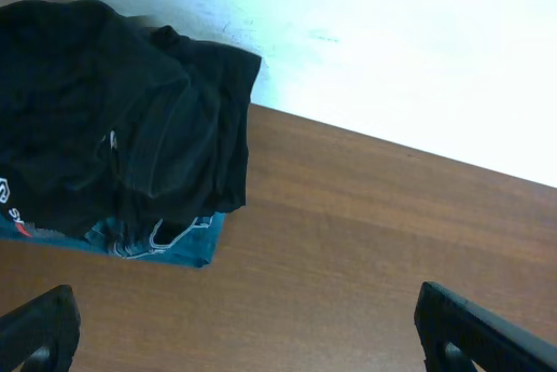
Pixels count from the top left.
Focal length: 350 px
Input: what's the in-plane offset to the black garment at pixel (x=66, y=76) from the tool tip's line
In mm, please.
Output: Translate 151 millimeters left and 22 millimeters up.
Input: Is the black garment at pixel (x=66, y=76) beyond where the jaws end up after a 300 millimeters advance along their pointing direction?
Output: no
Input: Give the horizontal offset in the image from the fingertips to the blue garment at pixel (x=188, y=251). In mm, please.
Output: Estimate: 75 millimeters left.
Input: How far ahead, along the approach direction, is the blue garment at pixel (x=188, y=251) from the gripper fingers, in mm?
Output: Around 268 millimeters to go.
